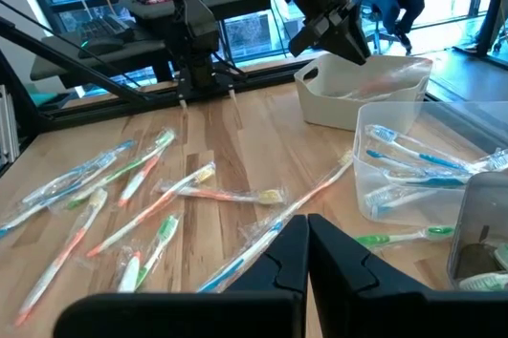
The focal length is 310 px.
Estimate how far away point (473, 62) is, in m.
2.877
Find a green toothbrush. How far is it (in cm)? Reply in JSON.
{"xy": [167, 228], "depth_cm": 36.1}
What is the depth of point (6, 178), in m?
0.509
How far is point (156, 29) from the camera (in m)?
0.920
